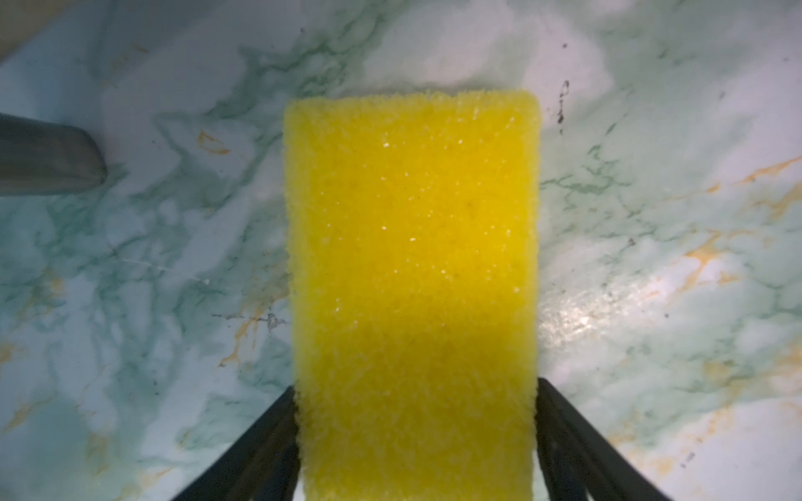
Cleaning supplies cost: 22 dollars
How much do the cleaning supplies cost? The cleaning supplies cost 22 dollars.
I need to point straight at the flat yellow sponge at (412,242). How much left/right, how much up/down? Left 0.1 centimetres and up 5.2 centimetres
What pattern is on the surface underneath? Marble-like veins in green, white and orange
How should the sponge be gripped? Grip it gently by its two long sides, since it is soft and squashes easily.
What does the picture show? A yellow sponge sits between dark gripper fingers above a marble-patterned surface, with part of a grey object at the left edge.
